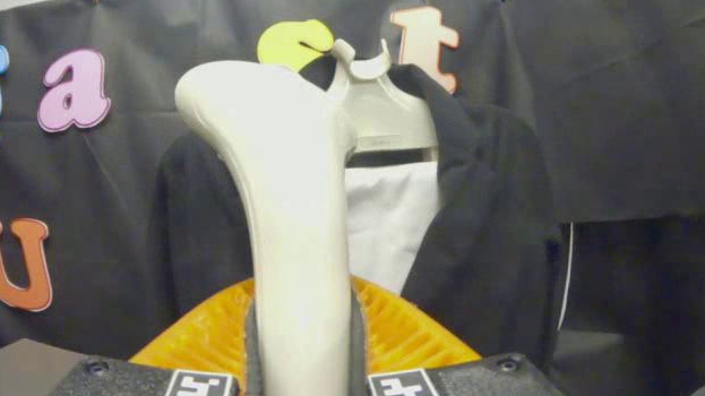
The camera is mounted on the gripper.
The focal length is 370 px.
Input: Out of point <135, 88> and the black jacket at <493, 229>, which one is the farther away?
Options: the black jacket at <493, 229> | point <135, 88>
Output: point <135, 88>
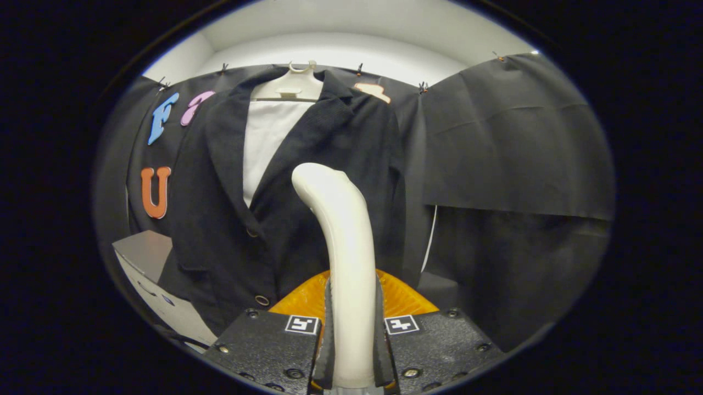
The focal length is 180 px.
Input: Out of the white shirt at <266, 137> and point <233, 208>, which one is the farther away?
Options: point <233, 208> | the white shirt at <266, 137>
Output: the white shirt at <266, 137>
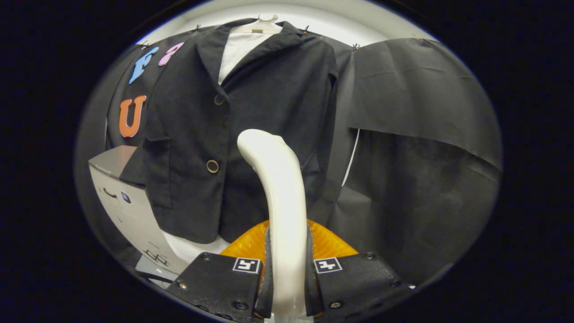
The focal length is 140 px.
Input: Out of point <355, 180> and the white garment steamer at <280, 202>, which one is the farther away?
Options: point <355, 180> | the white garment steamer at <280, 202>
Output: point <355, 180>
